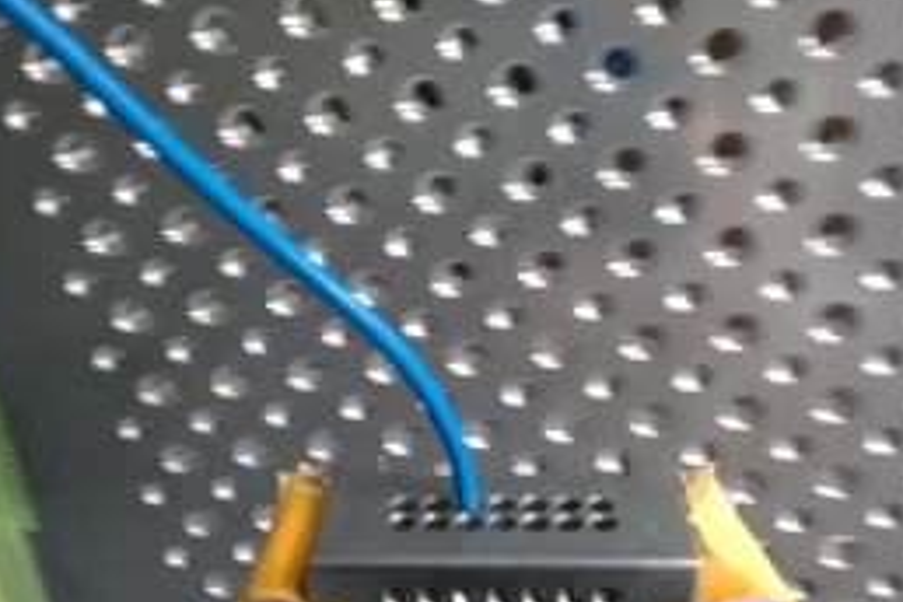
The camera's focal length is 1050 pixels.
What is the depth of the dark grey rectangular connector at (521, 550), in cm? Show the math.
Actual span: about 4.0 cm
Endpoints: (316, 547), (694, 553)
Span in pixels = sqrt((694 - 316)^2 + (553 - 547)^2) = 378 px
Distance = focal length * actual span / span in pixels = 1050 * 4.0 / 378 = 11.1 cm
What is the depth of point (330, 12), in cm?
21.4
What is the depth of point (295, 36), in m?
0.217
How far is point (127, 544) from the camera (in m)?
0.288
